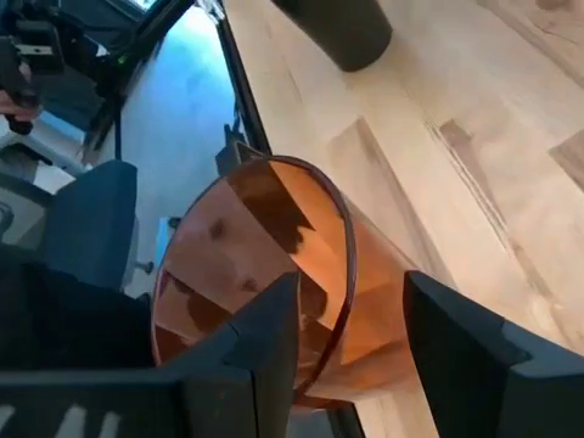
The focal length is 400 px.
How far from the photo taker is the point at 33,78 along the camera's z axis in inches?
20.94

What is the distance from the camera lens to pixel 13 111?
1.754 ft

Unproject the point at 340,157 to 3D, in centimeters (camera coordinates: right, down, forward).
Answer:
(4.2, -5.3, 34.1)

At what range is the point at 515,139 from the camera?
24.8cm

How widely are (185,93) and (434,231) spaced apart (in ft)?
7.776

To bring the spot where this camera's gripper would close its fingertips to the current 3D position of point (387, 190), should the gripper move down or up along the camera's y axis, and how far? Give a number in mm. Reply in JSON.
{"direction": "up", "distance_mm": 41}

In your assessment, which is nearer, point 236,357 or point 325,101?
point 236,357

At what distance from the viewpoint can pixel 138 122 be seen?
267.0 centimetres

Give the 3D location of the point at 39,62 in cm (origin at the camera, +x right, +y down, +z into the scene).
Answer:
(-33.0, -20.5, 53.8)

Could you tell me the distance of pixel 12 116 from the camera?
1.771 ft

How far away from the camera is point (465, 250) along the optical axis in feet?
0.804

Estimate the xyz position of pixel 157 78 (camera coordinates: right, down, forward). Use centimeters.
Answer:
(-89.9, -94.7, 272.1)

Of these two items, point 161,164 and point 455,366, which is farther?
point 161,164

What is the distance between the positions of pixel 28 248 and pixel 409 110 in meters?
1.577

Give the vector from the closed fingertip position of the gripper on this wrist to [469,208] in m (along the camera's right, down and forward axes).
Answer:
(0.098, -0.026, 0.144)

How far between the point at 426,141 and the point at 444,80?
2.07 inches

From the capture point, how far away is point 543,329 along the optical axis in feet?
0.667

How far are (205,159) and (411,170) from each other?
180.8 cm

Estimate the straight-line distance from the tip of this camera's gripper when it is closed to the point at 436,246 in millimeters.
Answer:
169

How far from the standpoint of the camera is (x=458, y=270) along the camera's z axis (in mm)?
243

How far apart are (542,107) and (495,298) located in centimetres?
12.7

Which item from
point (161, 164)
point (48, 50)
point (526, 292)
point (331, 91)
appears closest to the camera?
point (526, 292)

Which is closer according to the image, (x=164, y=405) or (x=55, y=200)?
(x=164, y=405)

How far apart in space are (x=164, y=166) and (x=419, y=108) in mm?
2111

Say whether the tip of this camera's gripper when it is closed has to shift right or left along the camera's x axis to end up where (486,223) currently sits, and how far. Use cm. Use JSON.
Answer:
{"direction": "right", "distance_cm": 10.5}

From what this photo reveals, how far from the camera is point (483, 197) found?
24.8 centimetres

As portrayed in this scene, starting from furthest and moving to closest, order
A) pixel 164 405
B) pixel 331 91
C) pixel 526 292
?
pixel 331 91, pixel 526 292, pixel 164 405
